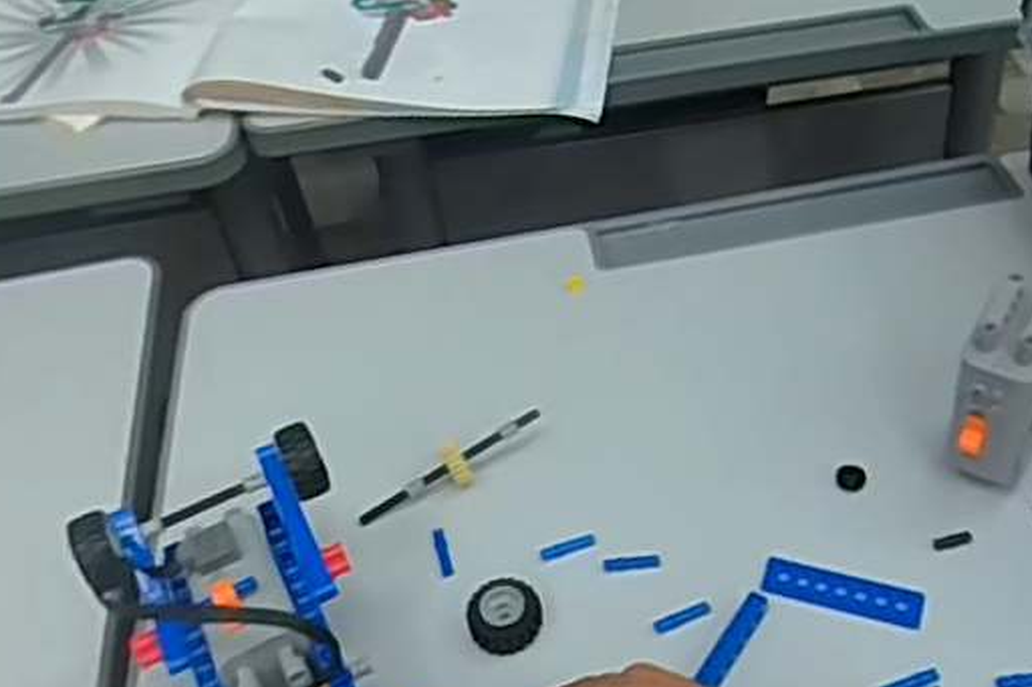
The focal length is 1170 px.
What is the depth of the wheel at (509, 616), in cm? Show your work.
Endpoints: (505, 576), (505, 656)
Actual size: about 3.2 cm
Size in pixels = 656 - 576 = 80 px
Depth = focal length * actual size / size in pixels = 1170 * 3.2 / 80 = 46.8 cm
